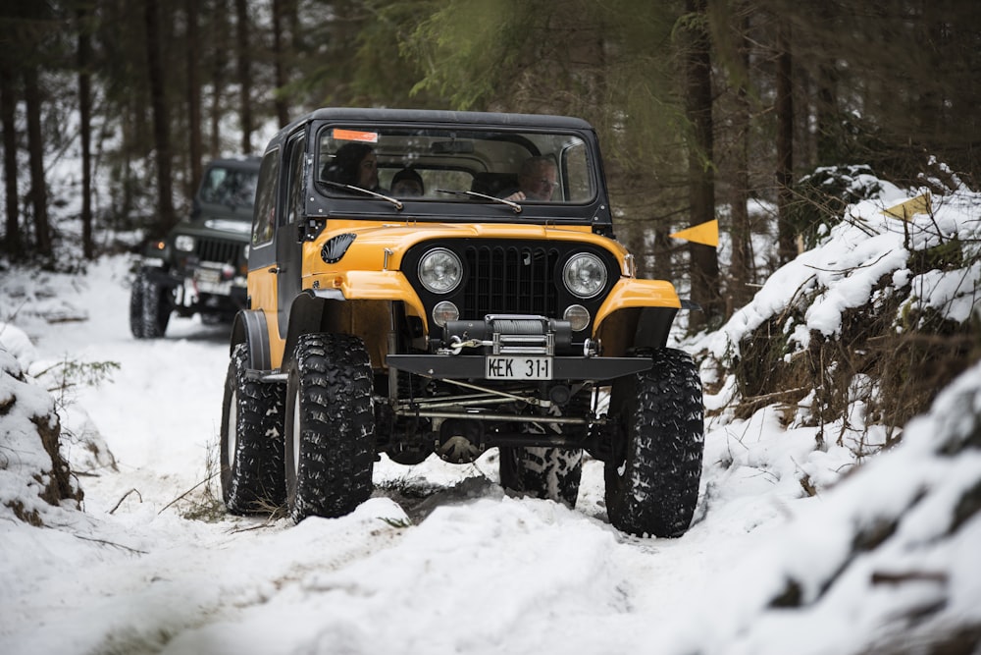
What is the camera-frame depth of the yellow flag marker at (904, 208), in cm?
1360.2
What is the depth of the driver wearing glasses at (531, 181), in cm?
1301.6
